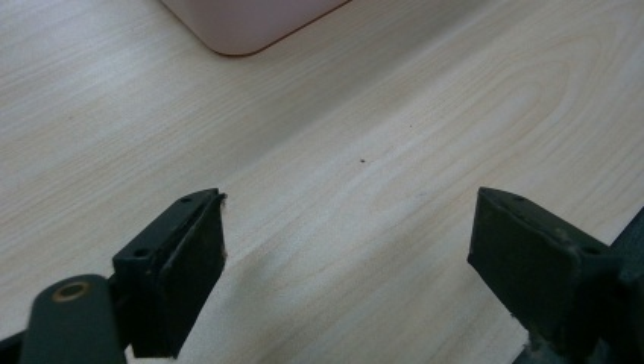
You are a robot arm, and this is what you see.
(1) Estimate the extra distance from the camera to the box at (243, 23) compared with the point at (336, 331). I need it in cm.
Solution: 3.9 centimeters.
(2) Estimate the extra distance from the camera to the point at (166, 185) compared with the point at (556, 244). I need it in cm.
Solution: 6.6 centimeters.
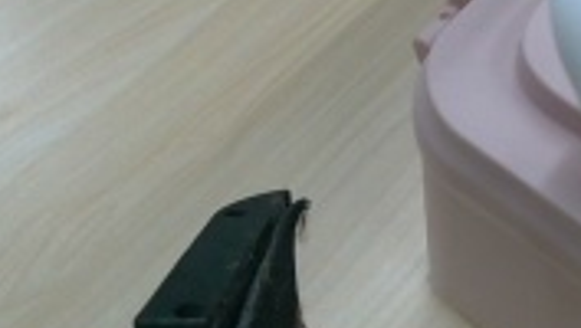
(3) Estimate the extra distance from the camera to the point at (287, 57) compared with the point at (448, 145). I need it in cm.
Solution: 19.3 centimeters.
